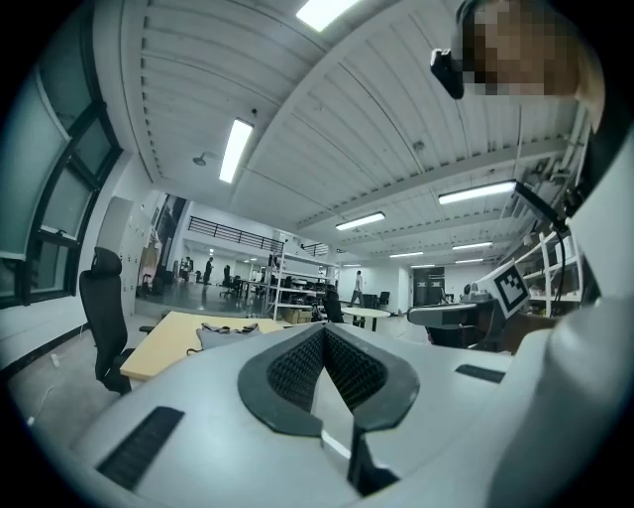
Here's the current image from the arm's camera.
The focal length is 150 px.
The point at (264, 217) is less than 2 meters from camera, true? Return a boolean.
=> False
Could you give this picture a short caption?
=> A fisheye view of a spacious indoor workspace, seen past the jaws of a gripper.
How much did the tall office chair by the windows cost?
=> The photo can't tell me what the chair cost.
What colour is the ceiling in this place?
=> The ceiling is white.
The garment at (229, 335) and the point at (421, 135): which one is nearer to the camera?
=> Looks like the garment at (229, 335).
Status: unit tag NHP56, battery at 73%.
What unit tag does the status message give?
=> The unit tag is NHP56.
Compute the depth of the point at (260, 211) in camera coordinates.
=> Close to 3.64 meters.
